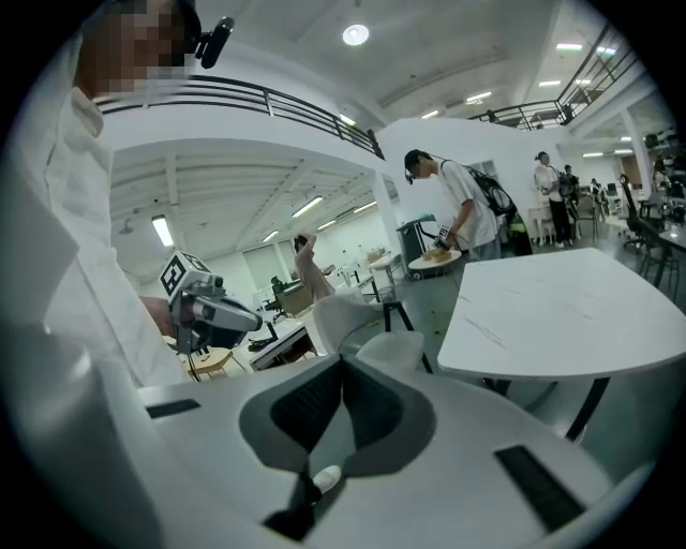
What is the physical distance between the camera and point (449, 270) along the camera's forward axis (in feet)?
8.698

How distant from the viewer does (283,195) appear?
9.691 feet

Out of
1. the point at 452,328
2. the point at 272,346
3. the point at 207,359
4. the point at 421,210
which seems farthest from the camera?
the point at 421,210

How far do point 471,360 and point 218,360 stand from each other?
2.845m

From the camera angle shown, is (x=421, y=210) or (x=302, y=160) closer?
(x=302, y=160)

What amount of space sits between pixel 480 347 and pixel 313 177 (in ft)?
11.774

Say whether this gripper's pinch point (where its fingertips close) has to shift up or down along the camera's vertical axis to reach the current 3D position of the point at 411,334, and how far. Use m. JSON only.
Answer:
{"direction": "down", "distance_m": 0.293}

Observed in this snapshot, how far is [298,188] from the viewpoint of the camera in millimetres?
3164

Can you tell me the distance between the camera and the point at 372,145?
3.525m

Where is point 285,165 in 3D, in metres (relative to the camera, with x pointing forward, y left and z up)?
(2.248, 0.974, 1.782)

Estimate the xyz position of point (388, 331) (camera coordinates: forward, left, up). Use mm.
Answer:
(1006, -282, -374)

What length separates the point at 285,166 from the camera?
228.5 cm

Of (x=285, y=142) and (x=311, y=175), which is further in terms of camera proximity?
(x=311, y=175)

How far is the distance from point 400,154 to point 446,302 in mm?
3572

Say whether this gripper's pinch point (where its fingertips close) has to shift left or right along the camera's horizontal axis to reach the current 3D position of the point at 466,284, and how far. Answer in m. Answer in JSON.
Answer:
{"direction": "right", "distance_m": 0.483}

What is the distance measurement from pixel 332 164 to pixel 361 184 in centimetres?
173.4

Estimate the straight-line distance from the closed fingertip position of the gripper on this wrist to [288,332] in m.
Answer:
1.476

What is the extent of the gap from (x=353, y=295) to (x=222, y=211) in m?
3.072

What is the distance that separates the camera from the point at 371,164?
2940 mm

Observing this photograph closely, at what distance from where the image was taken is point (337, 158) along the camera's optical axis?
84.08 inches

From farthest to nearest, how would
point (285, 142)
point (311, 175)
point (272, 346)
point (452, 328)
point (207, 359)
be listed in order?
point (311, 175) > point (207, 359) > point (285, 142) > point (272, 346) > point (452, 328)

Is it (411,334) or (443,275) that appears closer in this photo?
(411,334)

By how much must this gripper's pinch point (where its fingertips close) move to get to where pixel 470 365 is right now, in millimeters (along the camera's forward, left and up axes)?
(137, -250, -123)

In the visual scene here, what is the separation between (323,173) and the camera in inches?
115.75

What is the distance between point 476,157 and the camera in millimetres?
2335

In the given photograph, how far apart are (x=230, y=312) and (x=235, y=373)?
2937 mm

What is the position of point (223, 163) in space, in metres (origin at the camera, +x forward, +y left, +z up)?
(1.536, 1.571, 1.437)
